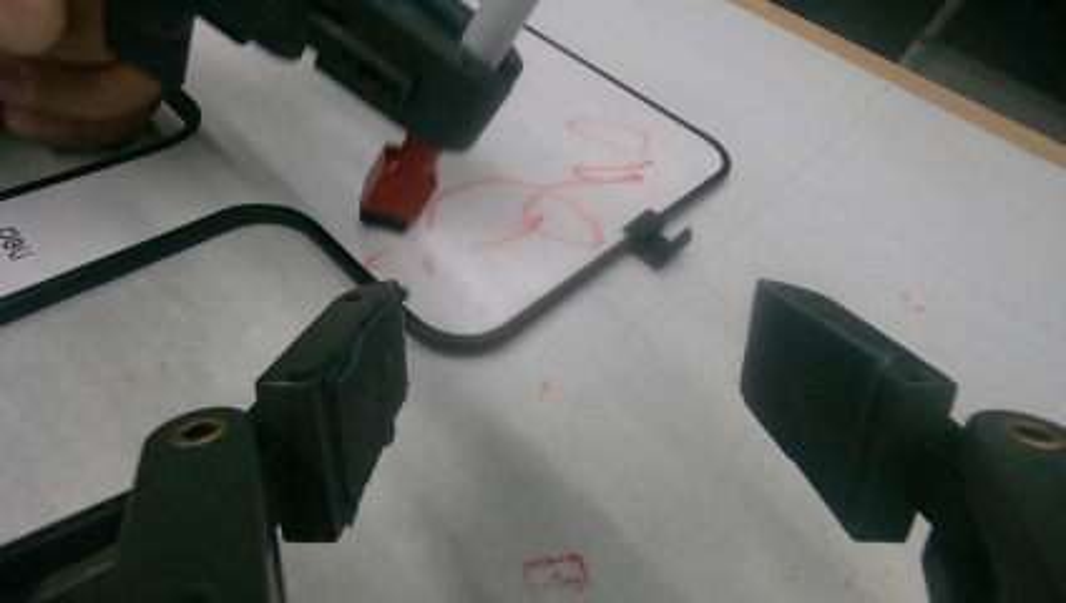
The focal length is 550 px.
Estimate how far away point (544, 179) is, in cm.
19.8
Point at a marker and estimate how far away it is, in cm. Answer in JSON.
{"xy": [401, 179], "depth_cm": 15.2}
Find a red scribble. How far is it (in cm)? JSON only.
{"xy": [556, 574], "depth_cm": 11.8}
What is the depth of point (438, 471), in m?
0.127
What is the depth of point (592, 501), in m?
0.130
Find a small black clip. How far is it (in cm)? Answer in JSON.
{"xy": [657, 247], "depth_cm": 18.7}
